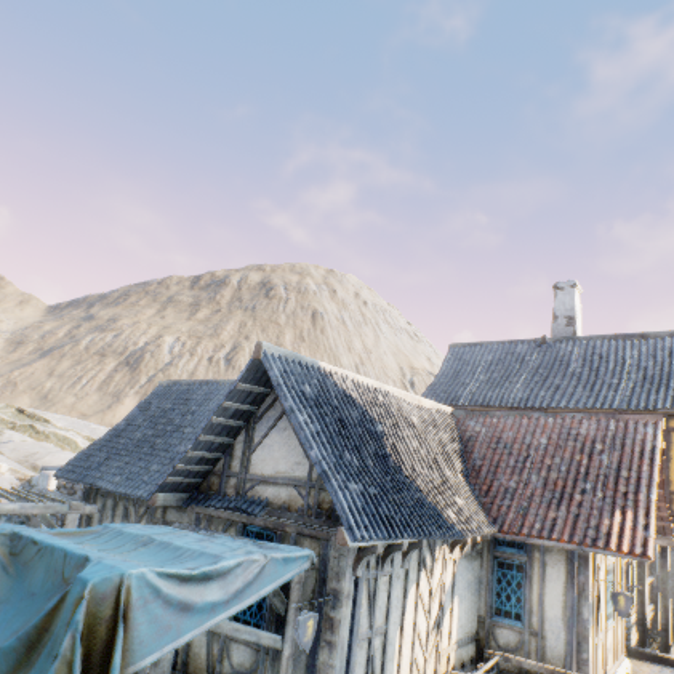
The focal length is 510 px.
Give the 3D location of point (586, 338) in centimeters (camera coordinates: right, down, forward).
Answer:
(930, 15, 1823)

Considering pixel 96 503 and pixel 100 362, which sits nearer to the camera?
pixel 96 503

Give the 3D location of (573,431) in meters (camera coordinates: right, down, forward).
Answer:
(6.02, 2.45, 12.39)

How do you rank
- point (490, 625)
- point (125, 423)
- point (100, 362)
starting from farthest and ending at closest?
point (100, 362) → point (125, 423) → point (490, 625)

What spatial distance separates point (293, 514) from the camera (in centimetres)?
892

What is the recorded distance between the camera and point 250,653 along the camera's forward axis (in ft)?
27.6

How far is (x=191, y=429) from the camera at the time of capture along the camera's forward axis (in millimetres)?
13305

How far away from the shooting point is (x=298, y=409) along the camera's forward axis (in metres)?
8.80

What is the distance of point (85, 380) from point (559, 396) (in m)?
70.9

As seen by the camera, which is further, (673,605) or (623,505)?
(673,605)

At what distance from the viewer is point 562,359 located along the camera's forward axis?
17.9 m

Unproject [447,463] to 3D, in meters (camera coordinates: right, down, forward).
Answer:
(2.72, 3.13, 12.15)

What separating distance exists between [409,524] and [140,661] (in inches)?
173

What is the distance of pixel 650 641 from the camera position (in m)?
14.6

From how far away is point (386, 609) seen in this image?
8.40m

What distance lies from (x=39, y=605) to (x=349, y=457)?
4649 millimetres

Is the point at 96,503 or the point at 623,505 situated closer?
the point at 623,505

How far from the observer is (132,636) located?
5531 mm

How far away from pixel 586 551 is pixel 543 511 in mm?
1286

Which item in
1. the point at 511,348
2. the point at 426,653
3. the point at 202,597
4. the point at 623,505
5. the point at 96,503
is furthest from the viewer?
the point at 511,348

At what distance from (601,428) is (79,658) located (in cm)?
1148

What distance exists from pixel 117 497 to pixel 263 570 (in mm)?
7150

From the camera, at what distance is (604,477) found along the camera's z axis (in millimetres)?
10941
